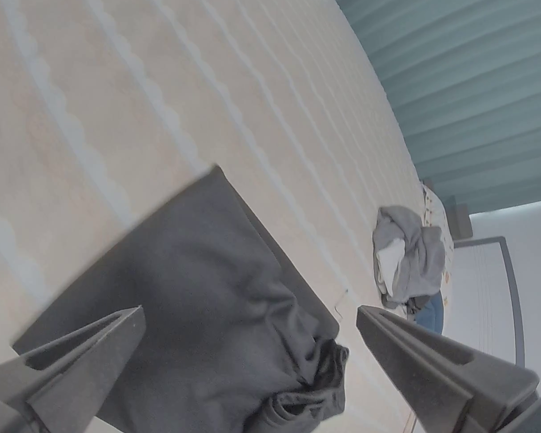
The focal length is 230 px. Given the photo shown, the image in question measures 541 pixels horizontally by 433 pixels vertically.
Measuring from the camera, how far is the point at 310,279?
291 millimetres

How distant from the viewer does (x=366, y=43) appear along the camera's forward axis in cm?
112.7

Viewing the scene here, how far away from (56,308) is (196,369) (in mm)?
106

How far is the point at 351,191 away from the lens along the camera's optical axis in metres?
0.424

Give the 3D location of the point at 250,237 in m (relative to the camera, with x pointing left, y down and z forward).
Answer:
(0.018, 0.019, 0.207)

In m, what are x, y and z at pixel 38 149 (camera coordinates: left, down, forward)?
(0.149, -0.041, 0.102)

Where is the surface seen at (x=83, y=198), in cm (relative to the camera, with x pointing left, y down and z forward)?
(12.3, -1.1, 12.3)

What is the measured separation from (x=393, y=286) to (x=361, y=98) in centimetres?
53.1

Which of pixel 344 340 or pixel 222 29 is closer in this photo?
pixel 222 29

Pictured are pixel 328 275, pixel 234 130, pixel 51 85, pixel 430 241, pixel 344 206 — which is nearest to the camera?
pixel 51 85

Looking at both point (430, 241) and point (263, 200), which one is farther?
point (430, 241)

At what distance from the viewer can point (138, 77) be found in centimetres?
15.8

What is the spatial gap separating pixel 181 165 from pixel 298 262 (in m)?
0.174

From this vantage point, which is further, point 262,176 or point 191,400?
point 262,176

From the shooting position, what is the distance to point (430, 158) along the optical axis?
1.384 m

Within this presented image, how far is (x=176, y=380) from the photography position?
0.138 metres

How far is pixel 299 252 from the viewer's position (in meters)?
0.281

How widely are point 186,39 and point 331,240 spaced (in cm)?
32.4

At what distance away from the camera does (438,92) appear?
1103 millimetres

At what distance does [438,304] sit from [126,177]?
799 millimetres

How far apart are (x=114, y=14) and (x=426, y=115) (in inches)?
64.30

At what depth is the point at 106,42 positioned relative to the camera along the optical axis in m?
0.136

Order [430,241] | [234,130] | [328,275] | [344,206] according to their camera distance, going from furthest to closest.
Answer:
[430,241], [344,206], [328,275], [234,130]
